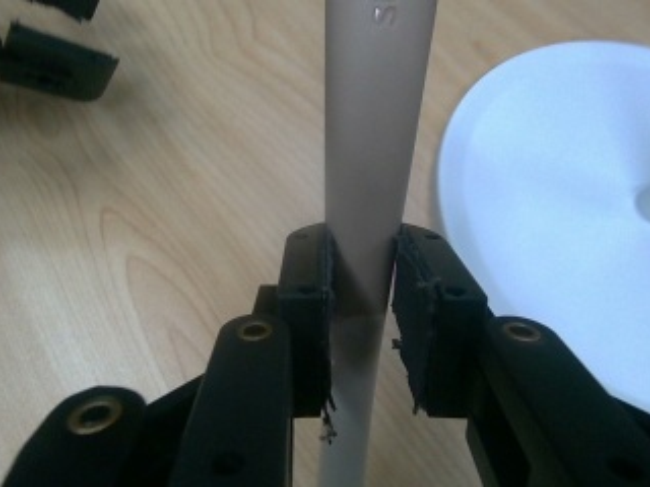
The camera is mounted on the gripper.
additional distance point 527,218 beyond point 423,339: 5.0 inches
point 569,445 depth estimate: 1.9 inches
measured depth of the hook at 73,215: Hook not found
depth margin point 630,366 over the flat tapering handle at 374,130: 3.9 inches
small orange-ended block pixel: No small orange-ended block visible
